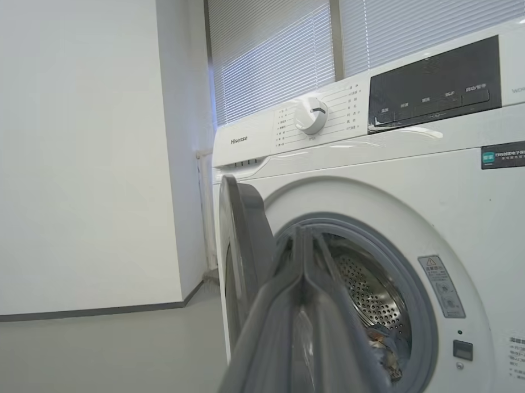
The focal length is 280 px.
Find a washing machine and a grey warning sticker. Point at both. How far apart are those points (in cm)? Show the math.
Washing machine: pixel (404, 161), depth ≈ 34.3 cm
Grey warning sticker: pixel (432, 264), depth ≈ 33.6 cm
Difference across the image ≈ 13.0 cm
Depth difference = 34.3 − 33.6 = 0.7 cm
Straight-line distance = √(difference across the image² + depth difference²) = √(13.0² + 0.7²) = 13.0 cm
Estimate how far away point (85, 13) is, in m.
1.336
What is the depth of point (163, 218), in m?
1.426
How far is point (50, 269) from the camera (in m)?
1.364
